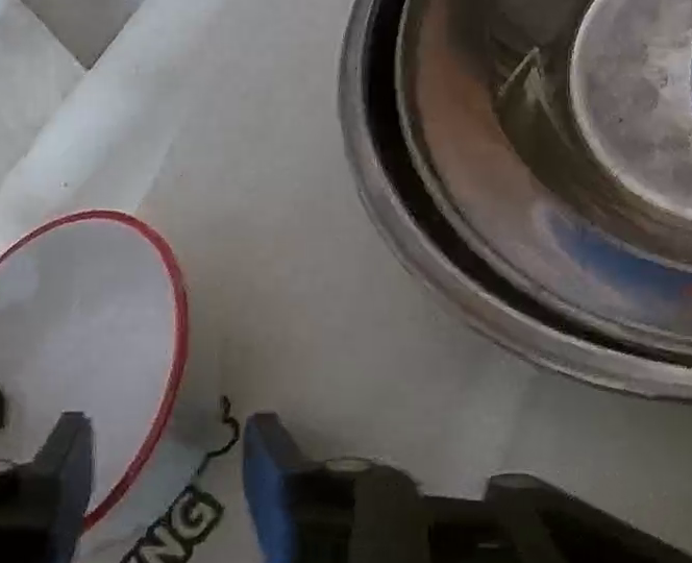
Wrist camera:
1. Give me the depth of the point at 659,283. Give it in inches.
5.1 in
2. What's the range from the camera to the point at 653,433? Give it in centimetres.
13.7 cm
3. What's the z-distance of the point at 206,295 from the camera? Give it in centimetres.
20.3 cm
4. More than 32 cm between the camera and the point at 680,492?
No
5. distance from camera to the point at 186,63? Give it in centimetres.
25.6 cm
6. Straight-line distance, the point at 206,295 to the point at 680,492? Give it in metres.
0.129 m
